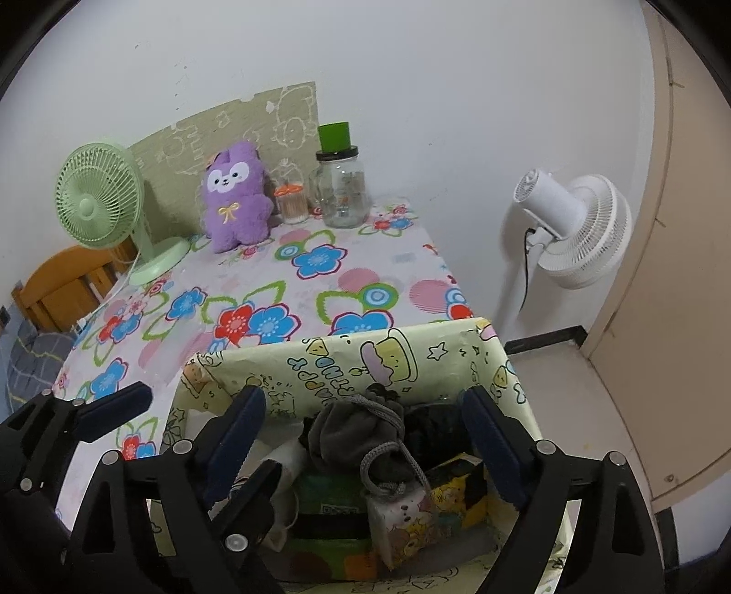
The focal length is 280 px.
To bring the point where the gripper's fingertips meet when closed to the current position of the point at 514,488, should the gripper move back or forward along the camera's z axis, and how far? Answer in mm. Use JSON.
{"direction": "back", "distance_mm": 67}

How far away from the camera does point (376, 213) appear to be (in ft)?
1.725

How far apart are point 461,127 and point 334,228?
368mm

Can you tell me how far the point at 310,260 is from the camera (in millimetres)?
419

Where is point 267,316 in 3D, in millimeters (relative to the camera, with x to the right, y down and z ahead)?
(-118, 4, 334)

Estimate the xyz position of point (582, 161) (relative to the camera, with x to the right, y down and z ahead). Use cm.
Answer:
(61.1, -42.4, 51.8)

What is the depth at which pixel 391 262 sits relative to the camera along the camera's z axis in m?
0.390

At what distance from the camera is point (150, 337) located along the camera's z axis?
12.94 inches

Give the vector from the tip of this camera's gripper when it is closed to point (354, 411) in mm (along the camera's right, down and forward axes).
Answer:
(-6, 18, 19)

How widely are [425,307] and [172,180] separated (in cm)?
62.3

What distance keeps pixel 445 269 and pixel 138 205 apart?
1.737 feet

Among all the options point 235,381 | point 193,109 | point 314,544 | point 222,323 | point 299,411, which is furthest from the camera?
point 193,109

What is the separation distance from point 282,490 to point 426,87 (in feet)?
2.179

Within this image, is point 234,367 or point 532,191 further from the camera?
point 532,191

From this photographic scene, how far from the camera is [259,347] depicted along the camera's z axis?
0.161m

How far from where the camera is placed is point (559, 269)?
488mm

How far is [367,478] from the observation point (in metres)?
0.114

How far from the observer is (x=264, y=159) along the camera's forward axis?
0.507 metres

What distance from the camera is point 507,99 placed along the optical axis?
0.436 meters

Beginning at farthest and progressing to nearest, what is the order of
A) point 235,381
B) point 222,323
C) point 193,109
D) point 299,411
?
1. point 193,109
2. point 222,323
3. point 299,411
4. point 235,381

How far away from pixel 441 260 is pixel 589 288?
2.992ft

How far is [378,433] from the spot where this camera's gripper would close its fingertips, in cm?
2.9

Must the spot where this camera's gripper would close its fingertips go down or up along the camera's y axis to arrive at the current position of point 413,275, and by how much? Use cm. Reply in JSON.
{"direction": "up", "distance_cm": 8.6}

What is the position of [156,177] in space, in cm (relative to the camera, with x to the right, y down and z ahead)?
(-48.8, -32.1, 47.3)

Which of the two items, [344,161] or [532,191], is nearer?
[344,161]

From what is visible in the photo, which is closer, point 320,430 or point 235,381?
point 320,430

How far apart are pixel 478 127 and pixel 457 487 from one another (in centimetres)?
65.7
